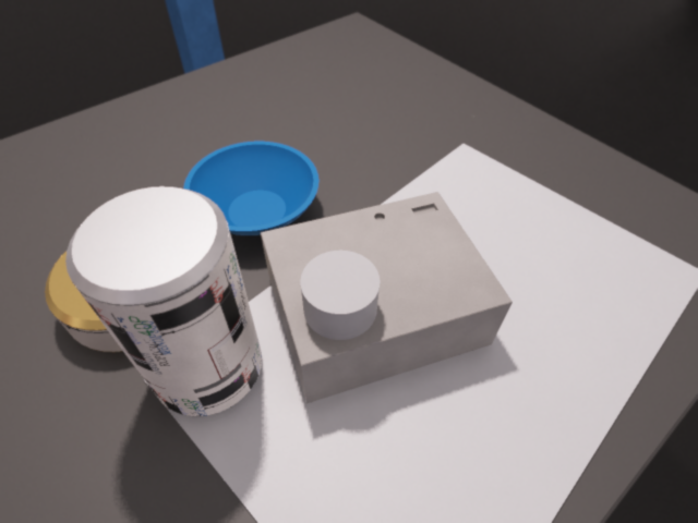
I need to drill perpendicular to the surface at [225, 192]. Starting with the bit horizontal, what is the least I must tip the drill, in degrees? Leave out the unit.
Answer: 46
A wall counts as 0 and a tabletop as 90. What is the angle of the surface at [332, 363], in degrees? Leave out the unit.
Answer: 0
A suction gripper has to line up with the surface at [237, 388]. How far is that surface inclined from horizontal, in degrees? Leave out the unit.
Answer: 90
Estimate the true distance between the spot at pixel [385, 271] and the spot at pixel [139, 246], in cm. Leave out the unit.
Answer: 14
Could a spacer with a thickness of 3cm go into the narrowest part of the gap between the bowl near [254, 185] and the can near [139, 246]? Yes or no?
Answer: Yes.
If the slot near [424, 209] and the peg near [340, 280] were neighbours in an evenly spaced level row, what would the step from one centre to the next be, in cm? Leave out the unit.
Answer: 10
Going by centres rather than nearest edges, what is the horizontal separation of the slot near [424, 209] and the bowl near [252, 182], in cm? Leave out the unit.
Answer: 13
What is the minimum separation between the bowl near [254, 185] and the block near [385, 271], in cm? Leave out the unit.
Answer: 2
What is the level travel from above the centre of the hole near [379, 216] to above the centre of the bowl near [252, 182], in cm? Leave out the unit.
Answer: 11
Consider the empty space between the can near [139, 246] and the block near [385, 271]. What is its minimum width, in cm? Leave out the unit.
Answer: 2
